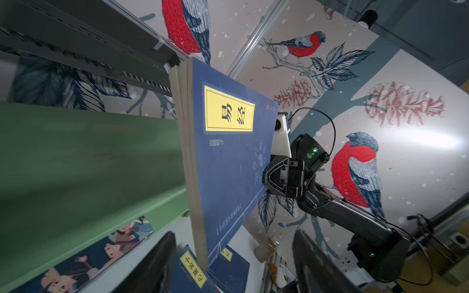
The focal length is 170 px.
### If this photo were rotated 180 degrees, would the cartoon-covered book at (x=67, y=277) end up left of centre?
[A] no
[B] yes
A

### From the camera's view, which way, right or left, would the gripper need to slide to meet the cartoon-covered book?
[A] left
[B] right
A

